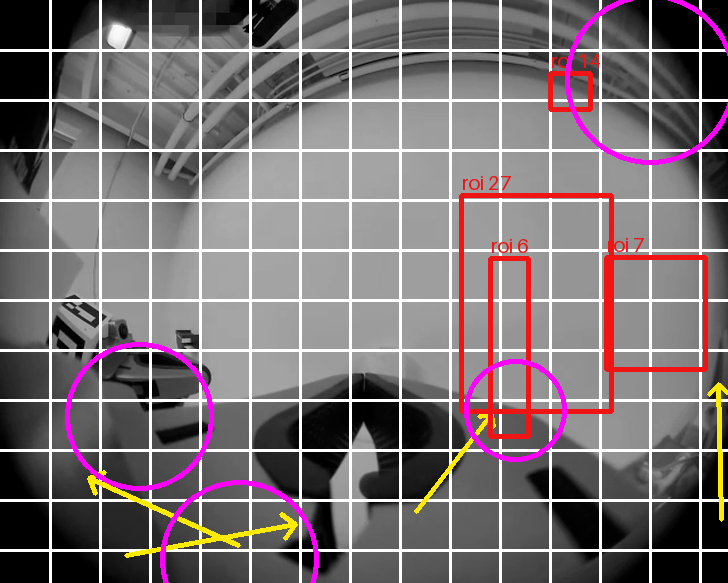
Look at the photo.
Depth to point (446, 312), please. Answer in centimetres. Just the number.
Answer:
35.3
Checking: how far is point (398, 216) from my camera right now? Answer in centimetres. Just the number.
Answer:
42.0
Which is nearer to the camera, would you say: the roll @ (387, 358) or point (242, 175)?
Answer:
roll @ (387, 358)
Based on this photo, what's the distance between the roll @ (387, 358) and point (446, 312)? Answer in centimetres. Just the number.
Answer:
16.8
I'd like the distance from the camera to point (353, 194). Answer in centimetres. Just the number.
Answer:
47.9
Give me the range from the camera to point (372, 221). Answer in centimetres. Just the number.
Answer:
44.4
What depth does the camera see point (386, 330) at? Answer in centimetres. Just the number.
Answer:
39.4
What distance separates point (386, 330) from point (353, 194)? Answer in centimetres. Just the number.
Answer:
40.3
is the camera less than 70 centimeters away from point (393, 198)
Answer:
Yes
